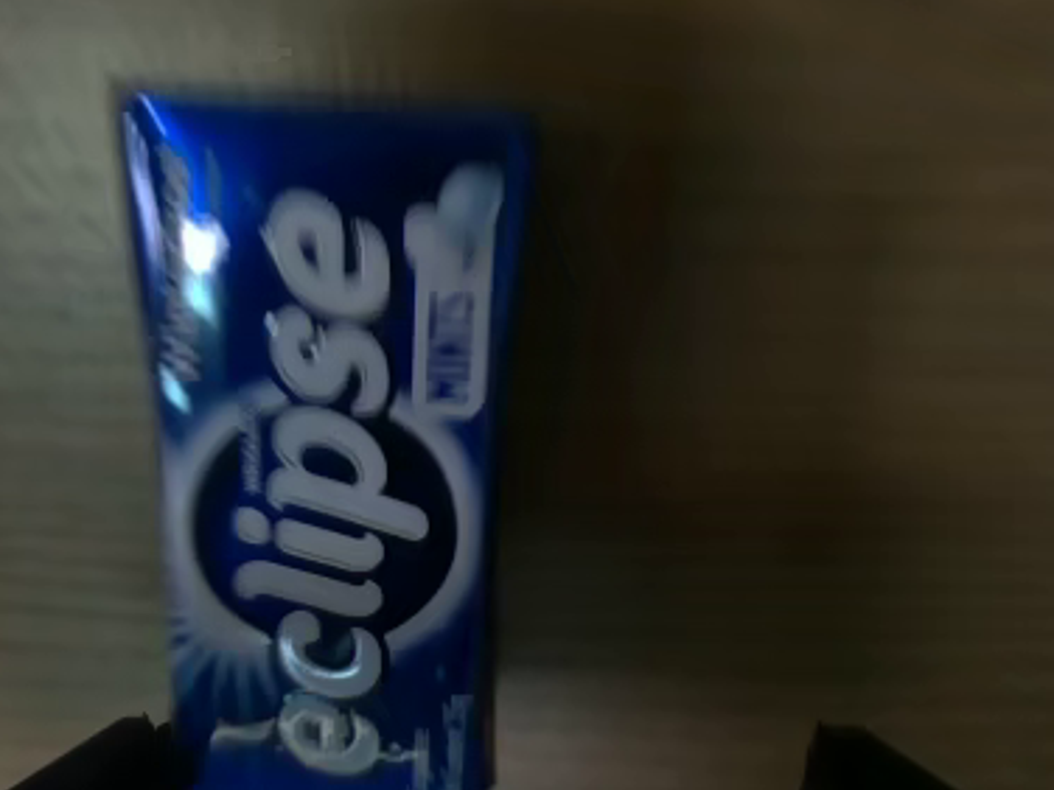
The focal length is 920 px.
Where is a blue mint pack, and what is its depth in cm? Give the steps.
Pixel: (323, 214)
Edges: (162, 444), (492, 462)
Size in pixels = sqrt((492 - 162)**2 + (462 - 444)**2) = 330 px
True size ~ 3.1 cm
Depth = focal length * true size / size in pixels = 920 * 3.1 / 330 = 8.6 cm
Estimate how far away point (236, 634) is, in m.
0.091
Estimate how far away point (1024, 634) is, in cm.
12.6
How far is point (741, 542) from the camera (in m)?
0.120
